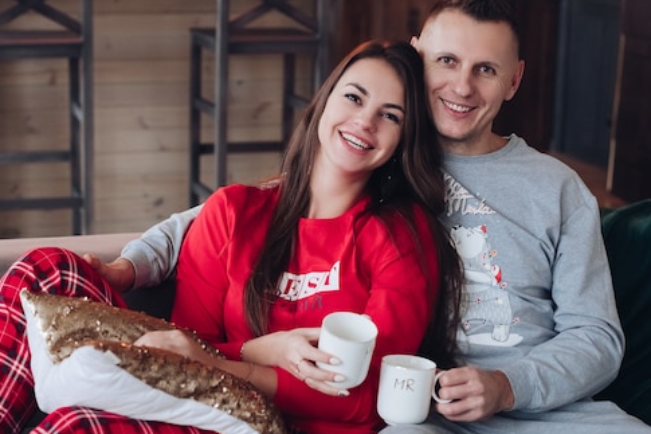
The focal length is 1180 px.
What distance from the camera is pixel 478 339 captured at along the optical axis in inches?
74.3

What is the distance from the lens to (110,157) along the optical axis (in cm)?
423

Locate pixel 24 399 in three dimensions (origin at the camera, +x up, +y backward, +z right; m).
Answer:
(-0.27, -1.78, -0.45)

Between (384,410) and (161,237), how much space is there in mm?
603

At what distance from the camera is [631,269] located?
85.3 inches

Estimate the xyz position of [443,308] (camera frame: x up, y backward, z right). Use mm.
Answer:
(-146, -1889, 189)

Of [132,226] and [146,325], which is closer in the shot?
[146,325]

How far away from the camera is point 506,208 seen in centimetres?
193

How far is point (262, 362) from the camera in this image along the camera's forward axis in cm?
181

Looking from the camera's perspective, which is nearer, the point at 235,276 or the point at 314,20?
the point at 235,276

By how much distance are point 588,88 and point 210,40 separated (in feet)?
7.50

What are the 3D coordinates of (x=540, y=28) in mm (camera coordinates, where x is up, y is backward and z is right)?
(917, -5733, 1049)

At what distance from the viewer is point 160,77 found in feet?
13.8

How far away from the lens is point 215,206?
78.3 inches

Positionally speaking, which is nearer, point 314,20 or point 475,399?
point 475,399

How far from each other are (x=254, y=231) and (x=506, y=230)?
42cm

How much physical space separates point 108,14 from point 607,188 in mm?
2282

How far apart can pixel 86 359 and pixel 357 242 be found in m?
0.51

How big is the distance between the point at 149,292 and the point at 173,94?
7.38ft

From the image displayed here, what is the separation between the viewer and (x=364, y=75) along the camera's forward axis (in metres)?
1.92

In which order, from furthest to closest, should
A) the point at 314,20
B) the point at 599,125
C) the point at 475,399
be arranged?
the point at 599,125
the point at 314,20
the point at 475,399

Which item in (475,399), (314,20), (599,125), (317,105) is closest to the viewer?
(475,399)

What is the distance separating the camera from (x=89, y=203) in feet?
13.0
